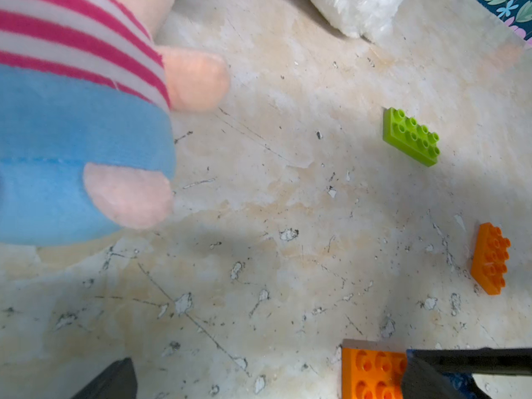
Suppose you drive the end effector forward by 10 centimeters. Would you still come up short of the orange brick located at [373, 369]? No
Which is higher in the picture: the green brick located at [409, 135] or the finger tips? The green brick located at [409, 135]
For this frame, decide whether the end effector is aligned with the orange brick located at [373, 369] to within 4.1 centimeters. No
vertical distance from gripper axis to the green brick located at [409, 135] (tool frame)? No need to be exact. Up: 3 centimeters
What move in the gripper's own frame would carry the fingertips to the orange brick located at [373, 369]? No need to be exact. Right: 6 centimeters; down: 7 centimeters; forward: 5 centimeters
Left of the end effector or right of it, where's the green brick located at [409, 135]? Right
